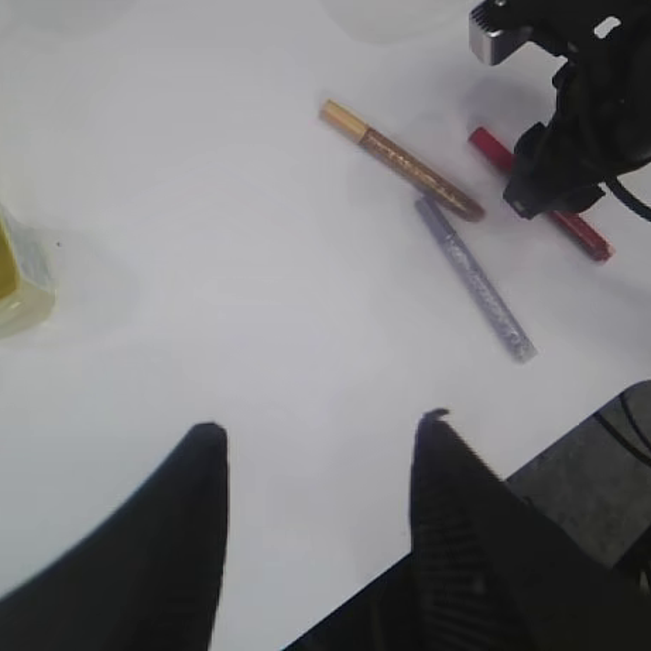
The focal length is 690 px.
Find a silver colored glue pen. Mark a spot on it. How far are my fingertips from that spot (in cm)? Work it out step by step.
Where the fingertips would meet: at (321, 472), depth: about 12.0 cm
Silver colored glue pen: at (492, 304), depth: about 46.1 cm
Forward = object depth - fingertip depth = 46.1 - 12.0 = 34.1 cm
Right of the fingertips: about 11.9 cm
Down from the fingertips: about -2.2 cm
Distance = sqrt(forward^2 + right^2 + down^2) = sqrt(34.1^2 + 11.9^2 + (-2.2)^2) = 36.2 cm
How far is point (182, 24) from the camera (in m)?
0.445
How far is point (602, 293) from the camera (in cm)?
48.9
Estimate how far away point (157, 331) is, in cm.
42.2
